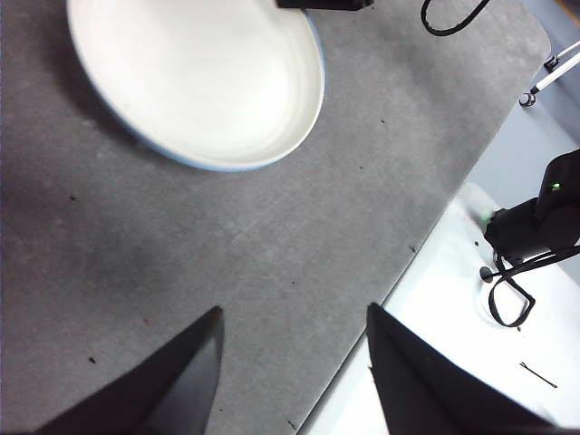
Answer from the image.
1. How far is the white plate located at [216, 82] in front of your fingers, counting only the gripper's forward direction? Report lengths in cm.
32.1 centimetres
2. What translation, sideways and vertical only, points the jaws at the white plate located at [216, 82]? Report lengths in cm.
left 8.0 centimetres; up 5.4 centimetres
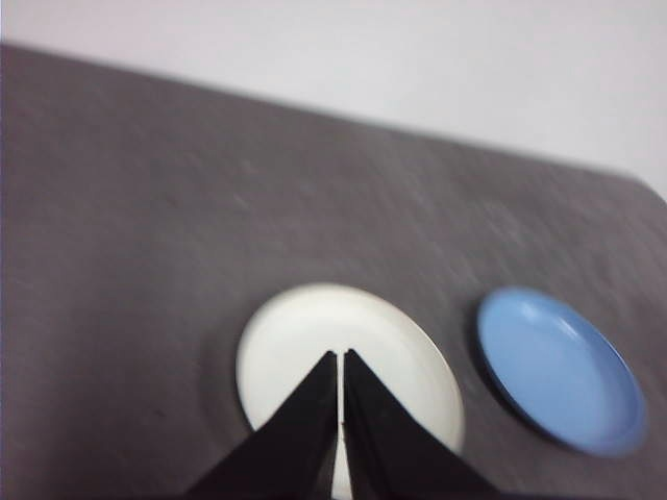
3. How far is the white plate located at [311, 320] in front of your fingers, counting only the gripper's forward direction? Report lengths in cm.
29.1 centimetres
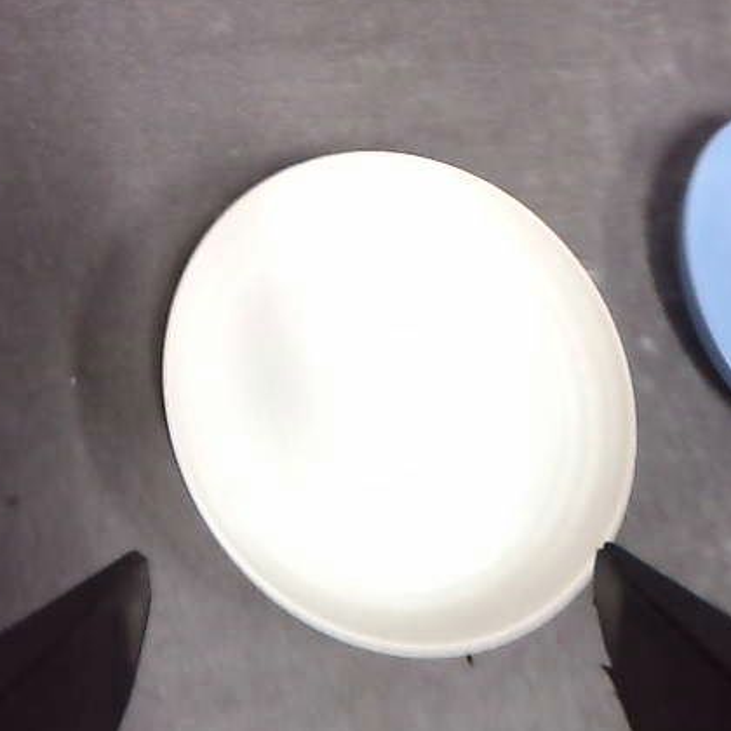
4. How far is the white plate located at [399, 392] in front of your fingers, counting only the gripper's forward direction? Report lengths in cm.
20.6 centimetres
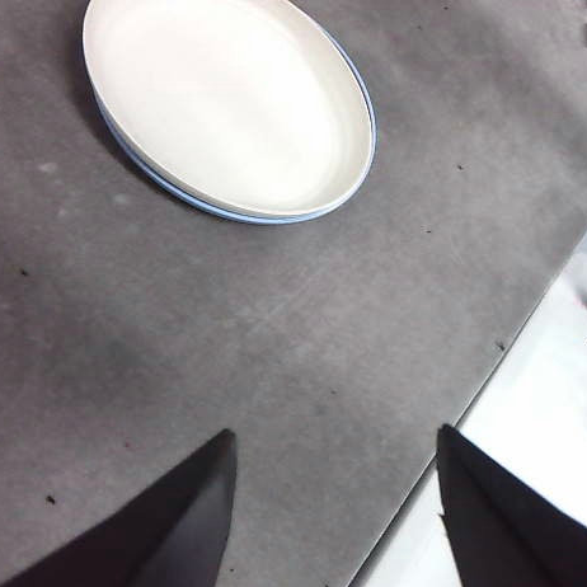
5. How far is the white plate located at [231, 95] in front of your fingers, counting only the gripper's forward direction? Report lengths in cm.
33.8 centimetres
